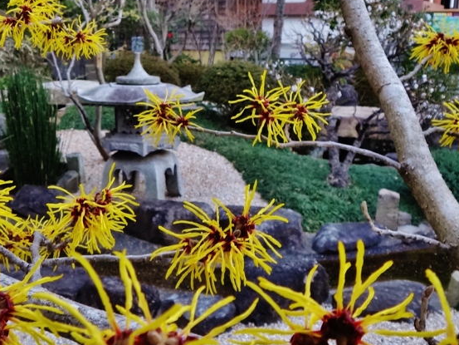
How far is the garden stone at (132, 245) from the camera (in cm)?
331.8
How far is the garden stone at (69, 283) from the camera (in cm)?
252.9
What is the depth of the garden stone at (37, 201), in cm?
330.5
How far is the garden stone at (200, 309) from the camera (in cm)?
245.5
